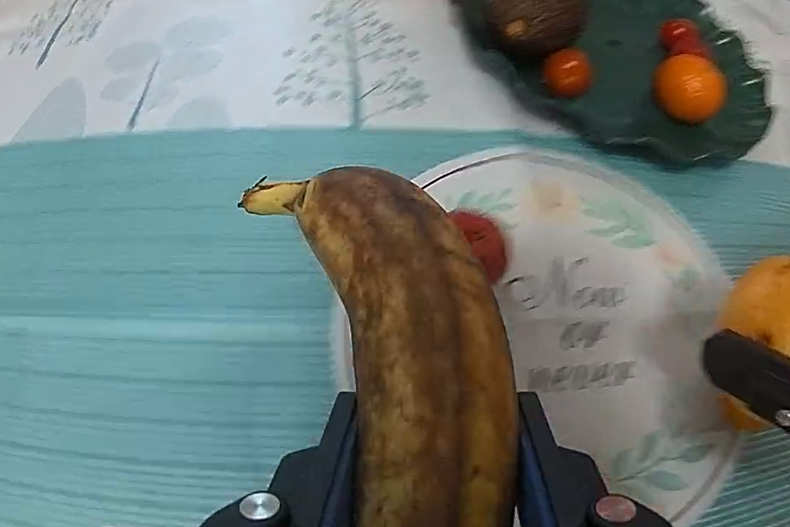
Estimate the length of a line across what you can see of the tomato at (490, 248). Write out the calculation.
Physical size: about 2.9 cm
Edges: (467, 210), (505, 271)
Apparent size = sqrt((505 - 467)^2 + (271 - 210)^2) = 72 px
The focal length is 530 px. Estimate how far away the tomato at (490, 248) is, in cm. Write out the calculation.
Distance from the camera = focal length * physical size / apparent size = 530 * 2.9 / 72 = 21.3 cm
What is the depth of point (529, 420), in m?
0.104
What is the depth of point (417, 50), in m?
0.305
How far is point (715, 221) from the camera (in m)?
0.272
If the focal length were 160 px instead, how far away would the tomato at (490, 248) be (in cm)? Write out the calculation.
Distance from the camera = focal length * physical size / apparent size = 160 * 2.9 / 72 = 6.4 cm
